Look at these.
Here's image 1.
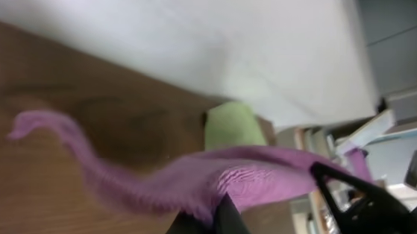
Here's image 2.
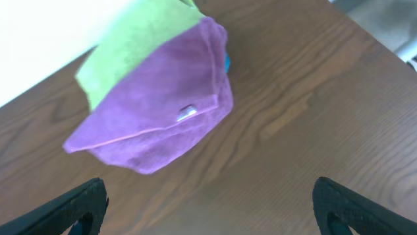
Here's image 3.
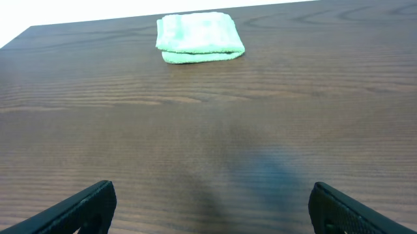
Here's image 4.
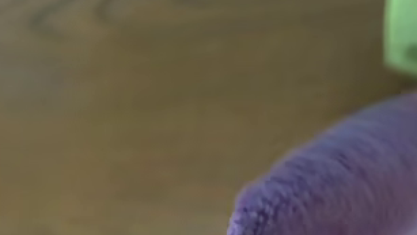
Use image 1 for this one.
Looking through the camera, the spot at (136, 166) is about 16 inches away.
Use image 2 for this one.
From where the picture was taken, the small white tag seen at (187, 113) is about 12 inches away.
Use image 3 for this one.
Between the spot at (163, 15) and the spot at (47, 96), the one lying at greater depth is the spot at (163, 15).
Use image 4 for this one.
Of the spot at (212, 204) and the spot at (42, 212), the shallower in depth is the spot at (212, 204).
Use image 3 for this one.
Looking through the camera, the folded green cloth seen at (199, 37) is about 15 inches away.
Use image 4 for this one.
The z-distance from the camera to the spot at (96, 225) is 17 inches.
